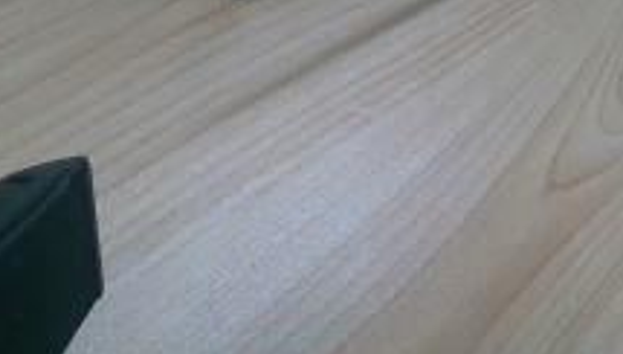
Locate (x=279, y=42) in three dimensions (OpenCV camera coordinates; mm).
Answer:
(-10, -43, 201)

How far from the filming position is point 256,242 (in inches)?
6.12

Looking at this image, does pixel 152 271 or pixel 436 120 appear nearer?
pixel 152 271

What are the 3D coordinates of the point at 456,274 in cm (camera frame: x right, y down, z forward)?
(3.5, 2.3, 15.1)

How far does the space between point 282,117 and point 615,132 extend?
10.0 centimetres

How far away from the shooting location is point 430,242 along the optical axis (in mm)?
157

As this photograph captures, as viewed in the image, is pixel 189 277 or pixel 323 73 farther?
pixel 323 73

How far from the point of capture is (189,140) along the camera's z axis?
17.1 centimetres

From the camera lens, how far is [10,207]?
0.075 m

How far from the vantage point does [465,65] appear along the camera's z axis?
0.200m

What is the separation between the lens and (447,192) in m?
0.167

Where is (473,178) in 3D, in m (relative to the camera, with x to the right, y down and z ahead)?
(0.044, 0.000, 0.171)

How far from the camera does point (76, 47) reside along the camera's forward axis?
0.195 metres

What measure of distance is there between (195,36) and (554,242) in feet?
0.410

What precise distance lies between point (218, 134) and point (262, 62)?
33 mm

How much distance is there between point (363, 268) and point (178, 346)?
46 millimetres

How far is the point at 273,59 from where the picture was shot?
195 millimetres

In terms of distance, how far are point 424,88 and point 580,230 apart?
6.1cm

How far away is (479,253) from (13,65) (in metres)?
0.145

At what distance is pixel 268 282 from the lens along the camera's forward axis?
14.9cm

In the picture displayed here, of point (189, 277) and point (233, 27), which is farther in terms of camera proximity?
point (233, 27)
